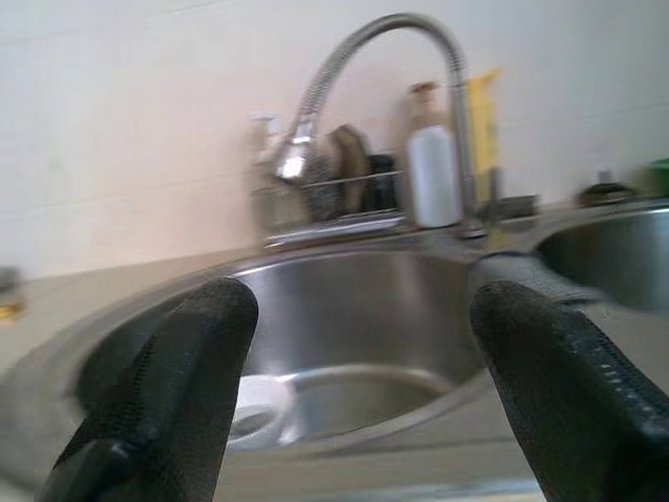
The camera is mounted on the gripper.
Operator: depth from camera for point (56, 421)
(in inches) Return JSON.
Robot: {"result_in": 9.8}
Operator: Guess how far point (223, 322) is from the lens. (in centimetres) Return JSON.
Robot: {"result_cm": 8.0}
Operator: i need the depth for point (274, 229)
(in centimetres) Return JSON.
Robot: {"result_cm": 57.4}
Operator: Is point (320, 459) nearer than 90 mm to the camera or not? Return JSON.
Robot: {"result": false}
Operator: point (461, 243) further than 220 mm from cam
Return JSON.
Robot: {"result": true}
